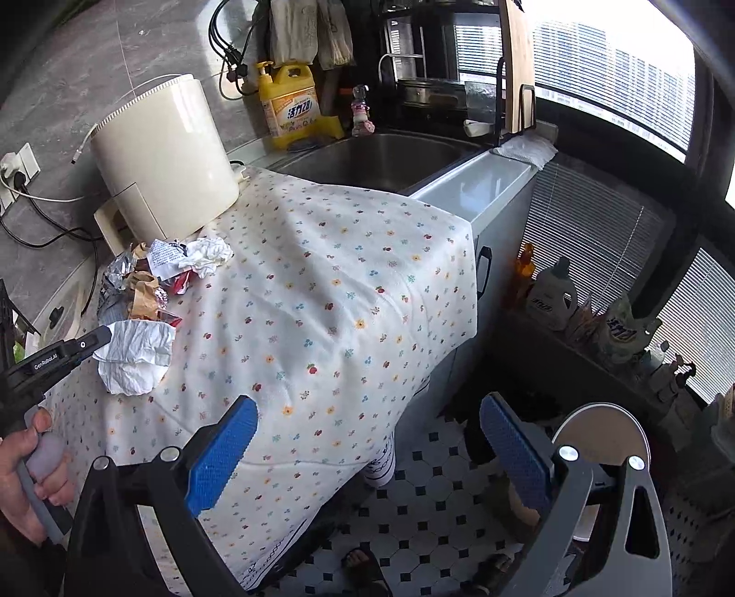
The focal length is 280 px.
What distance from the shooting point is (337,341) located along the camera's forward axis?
0.216 metres

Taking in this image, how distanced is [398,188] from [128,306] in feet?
1.977

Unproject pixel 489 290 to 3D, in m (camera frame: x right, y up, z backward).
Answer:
(0.269, 0.054, -0.584)

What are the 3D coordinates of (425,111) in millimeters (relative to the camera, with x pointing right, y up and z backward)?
(128, 450, -498)

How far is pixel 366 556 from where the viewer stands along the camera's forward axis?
0.711m

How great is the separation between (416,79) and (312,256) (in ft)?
1.929

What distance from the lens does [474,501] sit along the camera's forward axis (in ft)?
2.666

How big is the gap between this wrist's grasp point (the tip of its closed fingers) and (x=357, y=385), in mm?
112

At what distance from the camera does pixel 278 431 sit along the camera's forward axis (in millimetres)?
191

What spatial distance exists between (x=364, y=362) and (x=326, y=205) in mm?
210

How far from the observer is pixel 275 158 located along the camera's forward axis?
21.53 inches

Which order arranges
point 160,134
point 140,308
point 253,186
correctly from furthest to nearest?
point 253,186 > point 160,134 > point 140,308

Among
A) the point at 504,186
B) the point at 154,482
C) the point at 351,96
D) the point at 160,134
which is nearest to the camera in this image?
the point at 154,482

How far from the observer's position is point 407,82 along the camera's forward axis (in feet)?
1.548

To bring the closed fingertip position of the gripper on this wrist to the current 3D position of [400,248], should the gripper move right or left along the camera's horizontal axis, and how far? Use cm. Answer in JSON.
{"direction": "right", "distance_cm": 3.2}

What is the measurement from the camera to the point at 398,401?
31.1 centimetres

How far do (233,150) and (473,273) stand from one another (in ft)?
2.015

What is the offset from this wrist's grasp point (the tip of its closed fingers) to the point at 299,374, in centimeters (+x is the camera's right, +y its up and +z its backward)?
(-5.2, -0.8, -7.4)

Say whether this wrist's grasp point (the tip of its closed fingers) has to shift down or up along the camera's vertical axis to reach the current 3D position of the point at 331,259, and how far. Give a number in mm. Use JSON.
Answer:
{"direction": "up", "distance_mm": 90}

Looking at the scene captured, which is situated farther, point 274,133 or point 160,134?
point 274,133

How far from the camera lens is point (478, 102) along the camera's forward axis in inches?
16.13

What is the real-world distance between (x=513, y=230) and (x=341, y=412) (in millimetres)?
506

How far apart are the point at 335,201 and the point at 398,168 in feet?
1.119

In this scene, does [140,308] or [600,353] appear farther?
[600,353]

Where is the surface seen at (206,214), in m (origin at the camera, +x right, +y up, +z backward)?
(-0.253, 0.158, -0.372)

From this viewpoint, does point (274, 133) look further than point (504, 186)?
Yes

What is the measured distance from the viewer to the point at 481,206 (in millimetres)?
320
